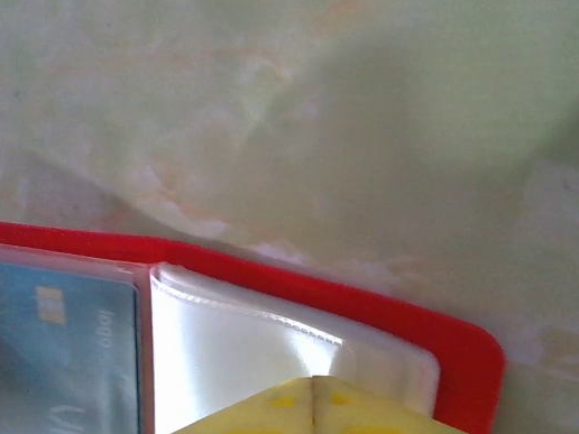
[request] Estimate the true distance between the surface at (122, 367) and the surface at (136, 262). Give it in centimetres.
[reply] My estimate is 3.2 cm.
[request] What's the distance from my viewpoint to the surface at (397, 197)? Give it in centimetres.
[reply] Its depth is about 8.6 cm.
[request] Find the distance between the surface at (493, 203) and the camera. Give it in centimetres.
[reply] I'd estimate 7.7 cm.
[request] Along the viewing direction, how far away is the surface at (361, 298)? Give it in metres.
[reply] Around 0.092 m.
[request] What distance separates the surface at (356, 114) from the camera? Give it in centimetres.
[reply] The depth is 8.8 cm.
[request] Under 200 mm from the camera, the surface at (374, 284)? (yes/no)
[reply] Yes.
